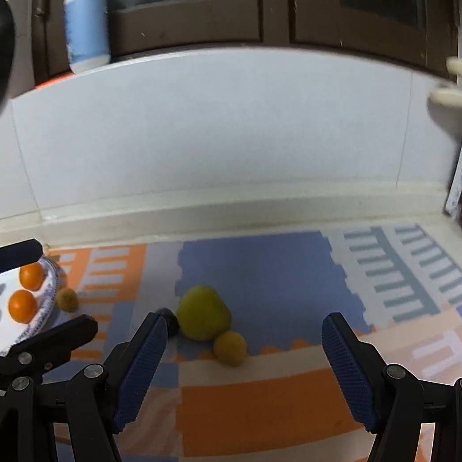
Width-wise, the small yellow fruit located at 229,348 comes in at 0.028 metres.
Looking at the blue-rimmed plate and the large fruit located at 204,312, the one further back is the blue-rimmed plate.
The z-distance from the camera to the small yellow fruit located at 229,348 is 0.209 metres.
